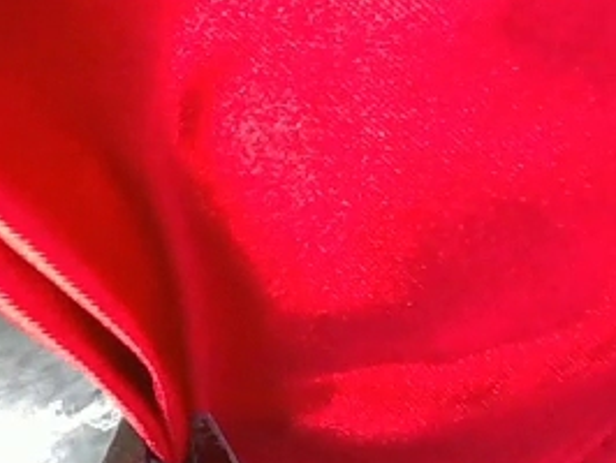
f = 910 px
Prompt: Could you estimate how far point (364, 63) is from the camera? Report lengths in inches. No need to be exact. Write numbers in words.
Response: Five inches.

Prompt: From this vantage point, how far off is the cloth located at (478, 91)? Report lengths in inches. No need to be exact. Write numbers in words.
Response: Five inches.

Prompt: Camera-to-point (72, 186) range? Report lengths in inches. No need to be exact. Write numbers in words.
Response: Four inches.

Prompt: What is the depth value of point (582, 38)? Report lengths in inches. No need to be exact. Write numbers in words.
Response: Five inches.

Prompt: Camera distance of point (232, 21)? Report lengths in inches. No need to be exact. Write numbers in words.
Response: Five inches.

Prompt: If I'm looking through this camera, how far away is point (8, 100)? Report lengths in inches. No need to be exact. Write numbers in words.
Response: Four inches.

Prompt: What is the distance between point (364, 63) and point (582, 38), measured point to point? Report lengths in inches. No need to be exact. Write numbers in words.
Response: One inch.

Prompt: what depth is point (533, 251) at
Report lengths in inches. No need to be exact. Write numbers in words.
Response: Five inches.

